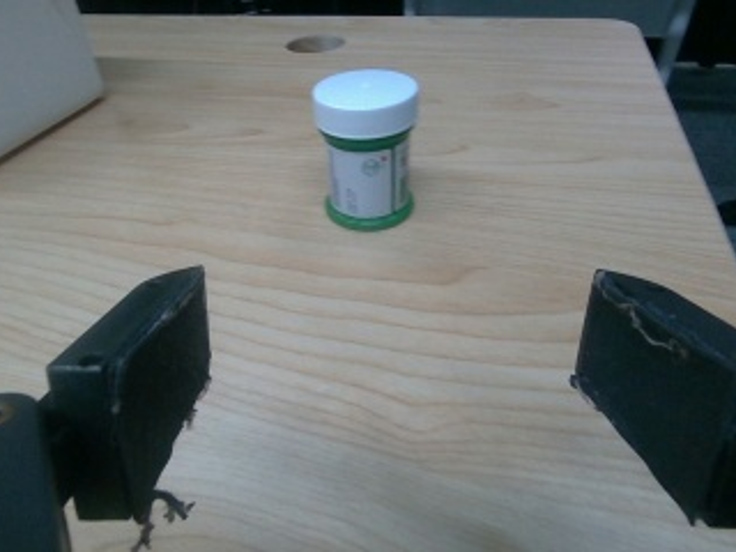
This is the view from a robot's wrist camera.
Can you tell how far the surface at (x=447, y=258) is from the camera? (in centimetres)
19.6 cm
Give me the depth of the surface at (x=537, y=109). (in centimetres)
29.6 cm
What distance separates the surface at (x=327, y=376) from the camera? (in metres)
0.155 m
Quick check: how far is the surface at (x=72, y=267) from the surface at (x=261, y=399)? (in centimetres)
11.1 cm
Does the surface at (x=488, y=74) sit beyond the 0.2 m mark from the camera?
yes
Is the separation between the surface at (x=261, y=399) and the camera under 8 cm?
no
